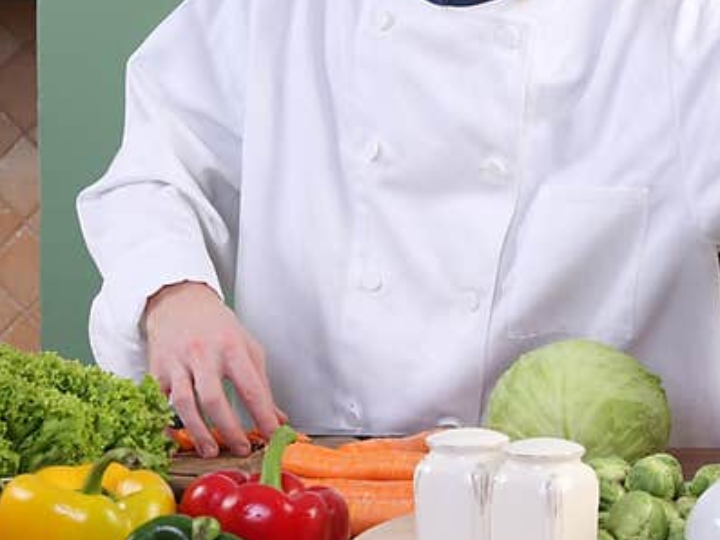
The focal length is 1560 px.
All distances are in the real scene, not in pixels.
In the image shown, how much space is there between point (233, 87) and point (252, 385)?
0.52 m

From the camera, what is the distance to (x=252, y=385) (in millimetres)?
1451

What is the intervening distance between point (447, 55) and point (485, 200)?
17cm

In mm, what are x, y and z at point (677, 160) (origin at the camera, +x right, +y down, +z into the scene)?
(341, -118, 1659)

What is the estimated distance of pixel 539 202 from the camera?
5.46ft

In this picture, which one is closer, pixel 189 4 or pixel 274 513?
pixel 274 513

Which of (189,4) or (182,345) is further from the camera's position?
(189,4)

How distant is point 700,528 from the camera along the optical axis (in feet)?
2.98

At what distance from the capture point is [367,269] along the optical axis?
1.71m

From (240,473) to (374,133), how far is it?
769mm

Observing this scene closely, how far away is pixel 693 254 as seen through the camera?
168 centimetres

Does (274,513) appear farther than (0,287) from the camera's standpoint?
No

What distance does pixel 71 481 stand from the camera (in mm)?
962

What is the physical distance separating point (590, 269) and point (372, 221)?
24cm

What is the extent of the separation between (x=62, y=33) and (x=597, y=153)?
123 centimetres

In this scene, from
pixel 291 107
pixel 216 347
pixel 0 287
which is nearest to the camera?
pixel 216 347

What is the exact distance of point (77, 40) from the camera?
8.56ft

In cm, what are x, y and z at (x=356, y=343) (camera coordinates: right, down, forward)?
(0, 8, 171)

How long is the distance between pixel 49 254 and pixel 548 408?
147cm

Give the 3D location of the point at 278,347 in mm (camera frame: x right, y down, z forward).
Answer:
(-92, 87, 1799)

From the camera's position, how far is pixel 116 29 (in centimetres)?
260

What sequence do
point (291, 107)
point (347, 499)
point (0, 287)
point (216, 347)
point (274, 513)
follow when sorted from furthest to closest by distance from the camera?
1. point (0, 287)
2. point (291, 107)
3. point (216, 347)
4. point (347, 499)
5. point (274, 513)

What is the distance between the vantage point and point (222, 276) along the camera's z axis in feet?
6.21
